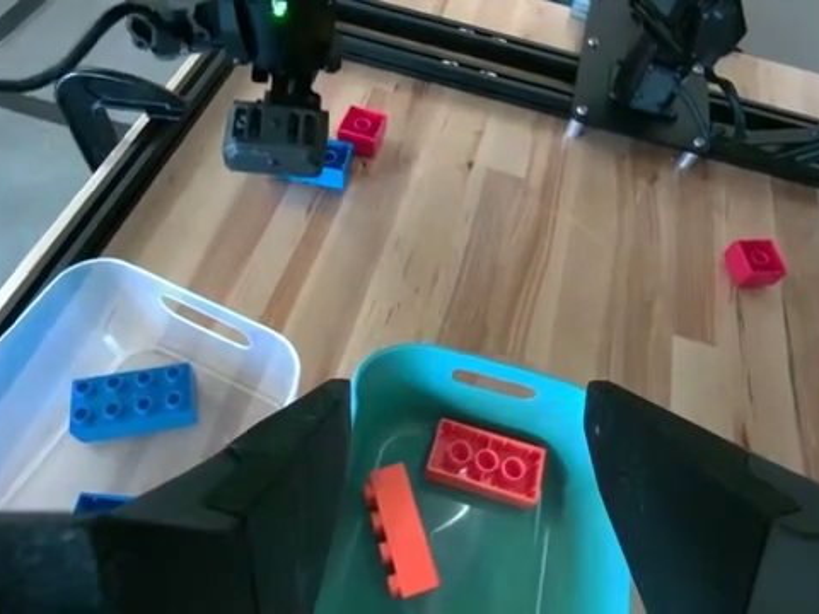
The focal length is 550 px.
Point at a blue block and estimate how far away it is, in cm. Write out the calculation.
Position in the image: (130, 403)
Opposite edges: (127, 371), (137, 436)
Apparent span = √((137 − 127)² + (436 − 371)²) = 66 px
Actual span ≈ 3.7 cm
Depth = focal length × actual span ÷ apparent span = 550 × 3.7 ÷ 66 = 30.8 cm
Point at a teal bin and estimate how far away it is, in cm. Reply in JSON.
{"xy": [533, 560], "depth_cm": 31.0}
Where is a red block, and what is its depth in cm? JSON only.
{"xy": [753, 258], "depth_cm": 41.6}
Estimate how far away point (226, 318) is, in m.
0.286
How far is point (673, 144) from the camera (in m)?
0.482
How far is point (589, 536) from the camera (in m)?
0.290
